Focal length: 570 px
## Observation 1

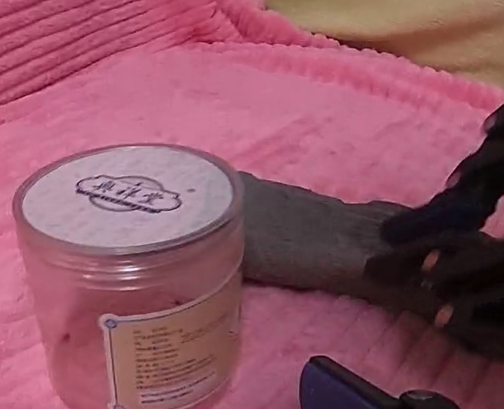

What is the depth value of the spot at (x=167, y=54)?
67.5 cm.
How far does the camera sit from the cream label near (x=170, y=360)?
20.7 cm.
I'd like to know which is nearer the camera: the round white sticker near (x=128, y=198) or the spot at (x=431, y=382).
The round white sticker near (x=128, y=198).
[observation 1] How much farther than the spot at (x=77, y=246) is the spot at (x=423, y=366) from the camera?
7.0 cm.
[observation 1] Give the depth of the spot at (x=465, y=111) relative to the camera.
51.3 cm.
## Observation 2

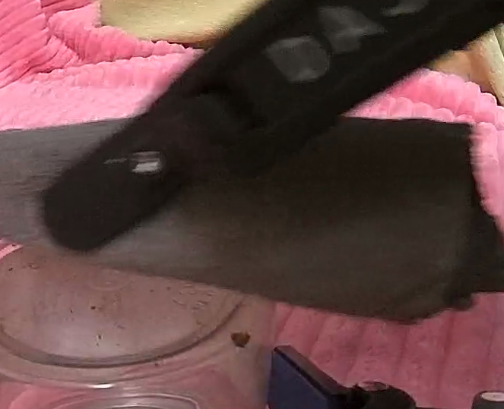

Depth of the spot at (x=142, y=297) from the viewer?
11.9 cm.
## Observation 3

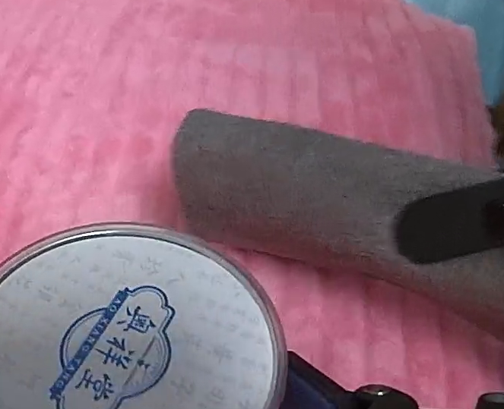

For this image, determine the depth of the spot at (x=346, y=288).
24.9 cm.
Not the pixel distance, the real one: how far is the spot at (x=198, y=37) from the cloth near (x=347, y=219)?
23.2 cm.
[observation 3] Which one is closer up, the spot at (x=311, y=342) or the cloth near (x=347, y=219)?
The cloth near (x=347, y=219).
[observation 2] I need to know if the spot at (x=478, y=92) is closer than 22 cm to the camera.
Nope.
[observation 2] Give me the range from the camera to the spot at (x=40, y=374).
10.1 cm.
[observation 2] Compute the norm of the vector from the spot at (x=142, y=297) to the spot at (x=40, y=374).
2.8 cm.
